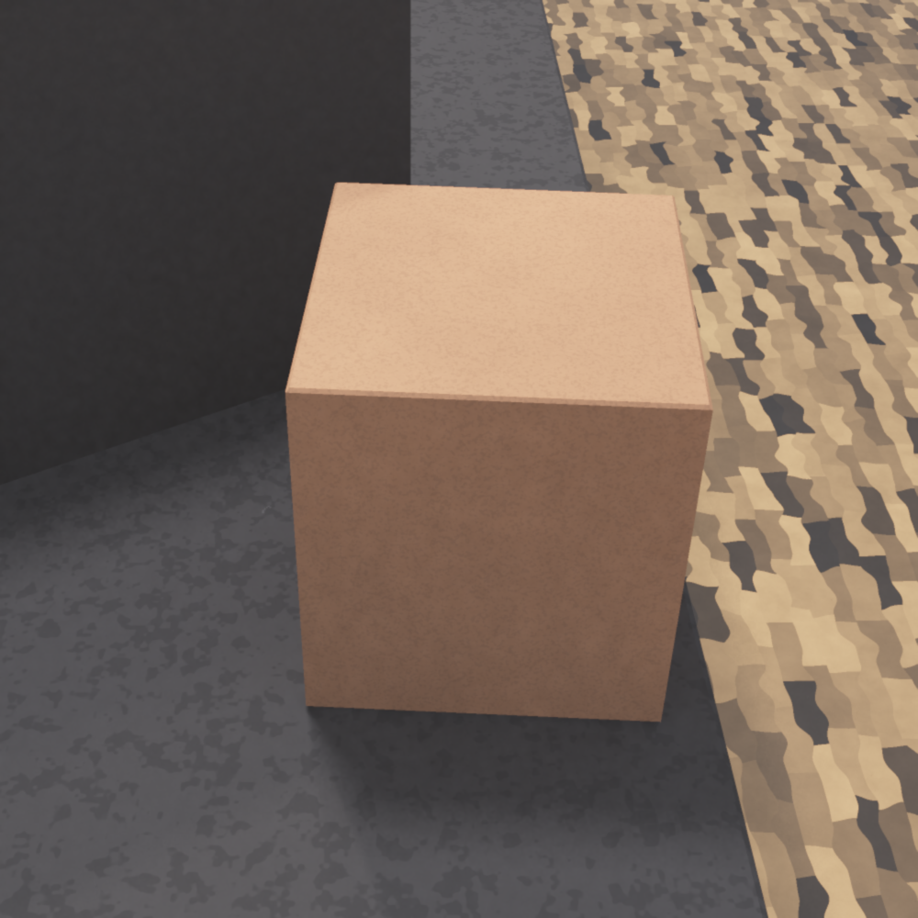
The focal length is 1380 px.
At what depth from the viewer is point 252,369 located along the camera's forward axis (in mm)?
453

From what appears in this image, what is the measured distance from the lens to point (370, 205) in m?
0.36

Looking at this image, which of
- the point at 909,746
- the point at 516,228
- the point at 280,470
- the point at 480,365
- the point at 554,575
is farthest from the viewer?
the point at 909,746

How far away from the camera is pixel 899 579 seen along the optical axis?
5.823 ft

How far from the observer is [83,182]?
1.260 ft

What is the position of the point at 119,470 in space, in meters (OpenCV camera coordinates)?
(-0.105, 0.004, 0.429)

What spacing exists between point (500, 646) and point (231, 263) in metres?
0.16

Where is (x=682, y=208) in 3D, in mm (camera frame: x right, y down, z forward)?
(414, -463, 2562)

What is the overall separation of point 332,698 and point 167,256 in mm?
146

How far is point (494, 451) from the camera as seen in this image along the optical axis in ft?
0.99

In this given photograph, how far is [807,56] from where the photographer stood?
3.16 meters

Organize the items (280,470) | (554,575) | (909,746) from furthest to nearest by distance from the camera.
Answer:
1. (909,746)
2. (280,470)
3. (554,575)

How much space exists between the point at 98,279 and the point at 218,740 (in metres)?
0.14

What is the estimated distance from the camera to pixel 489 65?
68.9cm

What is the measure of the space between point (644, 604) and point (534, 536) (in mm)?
34

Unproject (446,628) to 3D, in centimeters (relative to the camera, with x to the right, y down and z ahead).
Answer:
(-0.3, 4.1, 33.5)

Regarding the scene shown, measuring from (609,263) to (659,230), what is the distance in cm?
2.2

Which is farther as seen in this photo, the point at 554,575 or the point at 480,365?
the point at 554,575

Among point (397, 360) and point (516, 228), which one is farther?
point (516, 228)

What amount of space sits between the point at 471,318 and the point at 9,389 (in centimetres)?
16.2

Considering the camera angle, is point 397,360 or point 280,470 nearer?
point 397,360

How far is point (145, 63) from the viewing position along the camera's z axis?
1.232ft

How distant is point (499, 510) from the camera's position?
0.31m
